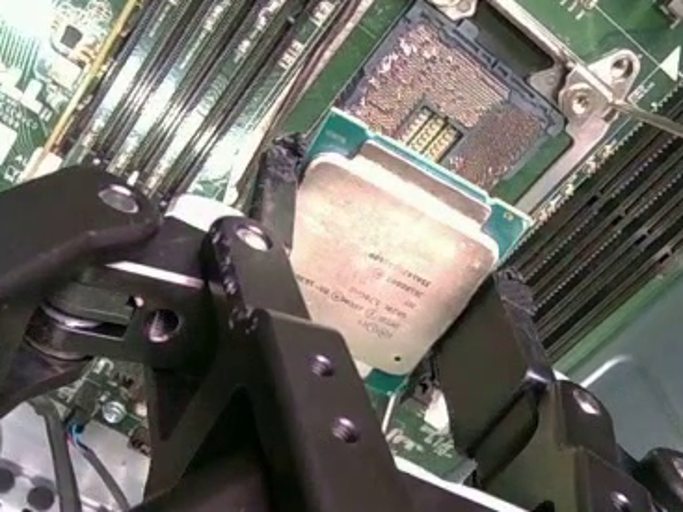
Tell me how far into the scene pixel (341, 248) sits, measured from the camera. Answer: That's 14.5 centimetres.
The cpu seen at (391, 267) — depth? Answer: Approximately 14.7 centimetres.
At what distance from the camera does pixel (682, 28) appear? Answer: Maybe 18.7 centimetres.
Distance, pixel (213, 21) to the cpu seen at (391, 267)? Answer: Looks like 8.0 centimetres.
Distance of pixel (490, 423) from the lens? Answer: About 12.9 centimetres from the camera.
What's the straight distance from pixel (354, 479) over to pixel (682, 28)? Answer: Roughly 16.3 centimetres.
I want to know how far pixel (341, 4) is from the camera. Answer: Its depth is about 18.2 centimetres.
